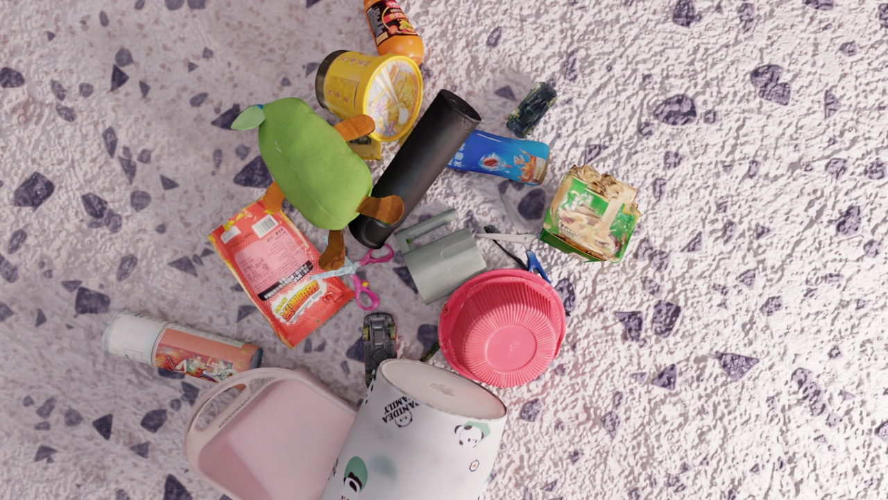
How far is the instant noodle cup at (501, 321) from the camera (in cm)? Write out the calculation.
Edges: (437, 328), (565, 328)
Real span across the line of sight ≈ 18.4 cm
Span in the image = 565 - 437 = 128 px
Focal length ≈ 640 px
Distance = focal length × real span / span in the image = 640 × 18.4 / 128 = 92.0 cm
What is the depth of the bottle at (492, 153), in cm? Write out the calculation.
Edges: (459, 148), (548, 165)
Real span across the line of sight ≈ 13.2 cm
Span in the image = √((548 - 459)² + (165 - 148)²) = 91 px
Distance = focal length × real span / span in the image = 640 × 13.2 / 91 = 92.8 cm
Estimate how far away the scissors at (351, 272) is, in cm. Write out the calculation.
Edges: (311, 279), (394, 252)
Real span across the line of sight ≈ 12.9 cm
Span in the image = √((394 - 311)² + (279 - 252)²) = 87 px
Distance = focal length × real span / span in the image = 640 × 12.9 / 87 = 94.9 cm
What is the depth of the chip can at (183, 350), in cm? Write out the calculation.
Edges: (105, 329), (254, 368)
Real span across the line of sight ≈ 22.8 cm
Span in the image = √((254 - 105)² + (368 - 329)²) = 154 px
Distance = focal length × real span / span in the image = 640 × 22.8 / 154 = 94.8 cm
